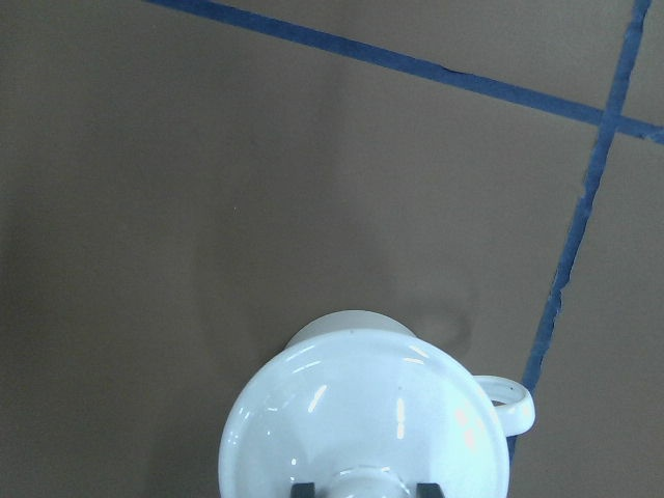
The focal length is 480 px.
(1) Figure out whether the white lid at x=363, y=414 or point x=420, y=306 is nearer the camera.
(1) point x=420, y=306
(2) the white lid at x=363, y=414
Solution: 2
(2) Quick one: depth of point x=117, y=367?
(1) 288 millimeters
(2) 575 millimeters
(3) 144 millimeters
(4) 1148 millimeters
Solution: 1
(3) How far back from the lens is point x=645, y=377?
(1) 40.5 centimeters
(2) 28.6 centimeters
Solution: 2
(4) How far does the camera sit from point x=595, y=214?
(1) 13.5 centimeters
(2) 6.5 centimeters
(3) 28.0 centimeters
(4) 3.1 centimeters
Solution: 3
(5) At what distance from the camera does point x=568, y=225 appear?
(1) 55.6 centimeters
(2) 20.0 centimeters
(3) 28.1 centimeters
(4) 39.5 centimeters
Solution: 3
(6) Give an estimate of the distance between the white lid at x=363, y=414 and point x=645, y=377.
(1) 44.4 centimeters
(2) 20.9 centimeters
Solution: 2
